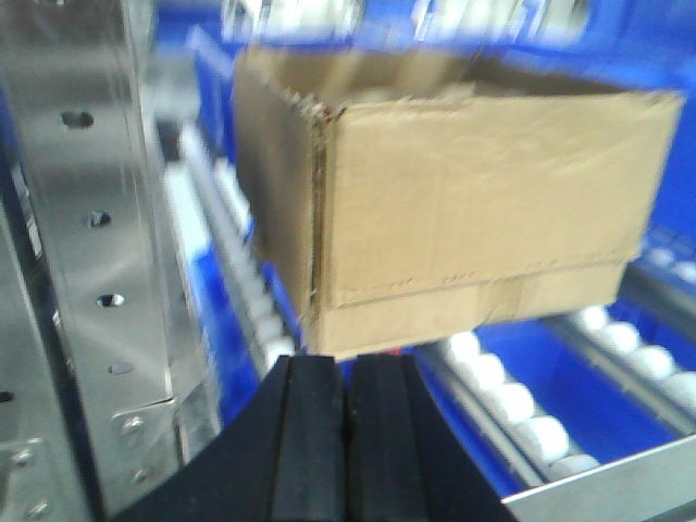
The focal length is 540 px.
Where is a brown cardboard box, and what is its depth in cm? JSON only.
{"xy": [436, 195], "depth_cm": 36.2}
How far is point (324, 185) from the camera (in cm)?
34.8
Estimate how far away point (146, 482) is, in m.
0.36
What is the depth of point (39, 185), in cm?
24.3
